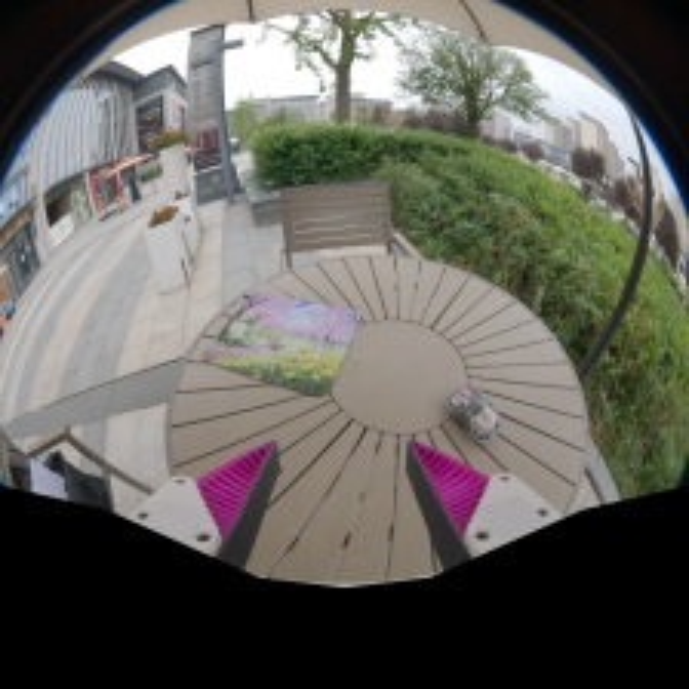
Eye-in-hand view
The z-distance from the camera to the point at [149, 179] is 488.8 centimetres.
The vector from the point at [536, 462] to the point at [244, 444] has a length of 46.2 centimetres.
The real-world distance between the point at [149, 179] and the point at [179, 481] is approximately 869.7 centimetres.
